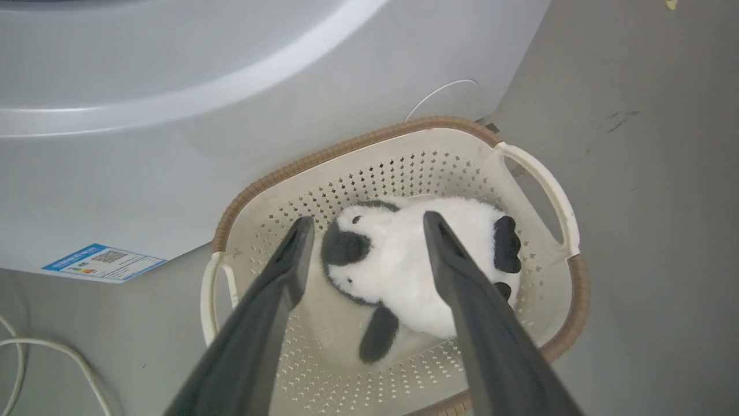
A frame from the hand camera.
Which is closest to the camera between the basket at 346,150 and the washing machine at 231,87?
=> The washing machine
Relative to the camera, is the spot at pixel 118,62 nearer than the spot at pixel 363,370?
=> Yes
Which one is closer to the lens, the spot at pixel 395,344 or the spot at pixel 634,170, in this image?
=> The spot at pixel 395,344
